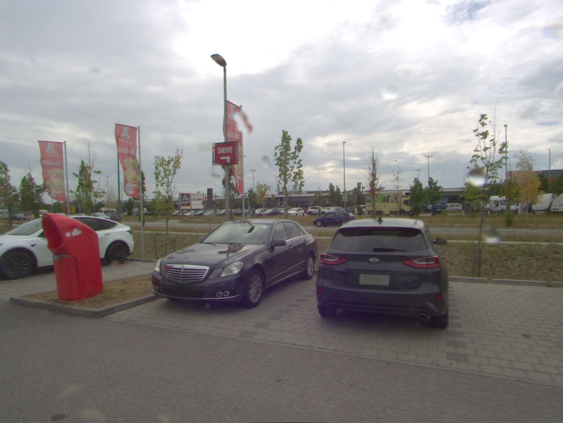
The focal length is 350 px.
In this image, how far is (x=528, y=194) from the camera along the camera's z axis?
114 feet

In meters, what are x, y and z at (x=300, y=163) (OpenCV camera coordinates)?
(0.74, -1.81, 13.61)

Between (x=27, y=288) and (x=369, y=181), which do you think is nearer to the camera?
(x=27, y=288)

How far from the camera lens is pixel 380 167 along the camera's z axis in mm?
21437

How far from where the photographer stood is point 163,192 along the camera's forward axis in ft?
60.1

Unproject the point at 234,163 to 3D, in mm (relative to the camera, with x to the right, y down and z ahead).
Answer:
(-1401, -1390, 10385)

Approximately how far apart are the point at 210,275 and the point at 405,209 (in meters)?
45.5

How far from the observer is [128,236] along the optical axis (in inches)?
475

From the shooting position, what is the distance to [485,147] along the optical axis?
11.7m

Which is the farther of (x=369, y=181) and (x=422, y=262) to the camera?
(x=369, y=181)

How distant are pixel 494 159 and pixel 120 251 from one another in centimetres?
1277

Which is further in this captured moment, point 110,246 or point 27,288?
point 110,246

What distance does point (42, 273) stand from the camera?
32.7ft

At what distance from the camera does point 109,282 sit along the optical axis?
7909 mm

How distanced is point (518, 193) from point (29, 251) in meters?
34.5

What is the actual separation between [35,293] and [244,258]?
4.34 metres

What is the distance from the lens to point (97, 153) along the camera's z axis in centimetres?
2145

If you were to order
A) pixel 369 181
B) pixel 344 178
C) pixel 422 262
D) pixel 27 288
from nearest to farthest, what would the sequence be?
pixel 422 262 → pixel 27 288 → pixel 369 181 → pixel 344 178

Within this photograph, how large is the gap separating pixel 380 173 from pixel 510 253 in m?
9.23

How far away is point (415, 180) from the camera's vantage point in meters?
45.3

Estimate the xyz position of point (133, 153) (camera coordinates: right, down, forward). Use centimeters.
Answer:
(-850, -318, 2019)

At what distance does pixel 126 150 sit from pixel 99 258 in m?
15.0

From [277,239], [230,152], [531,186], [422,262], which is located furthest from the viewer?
[531,186]
